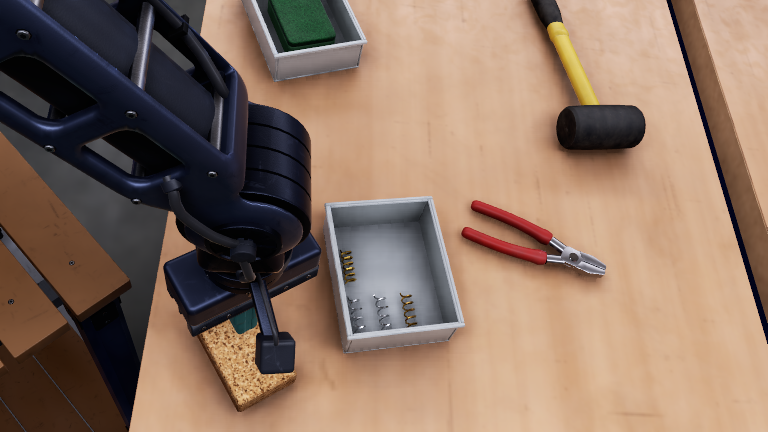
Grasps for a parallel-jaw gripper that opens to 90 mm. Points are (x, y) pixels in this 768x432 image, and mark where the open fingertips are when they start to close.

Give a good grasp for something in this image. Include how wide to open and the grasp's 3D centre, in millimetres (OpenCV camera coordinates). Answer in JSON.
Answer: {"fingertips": [[526, 271], [539, 224]], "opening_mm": 69, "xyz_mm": [176, 37, 835]}

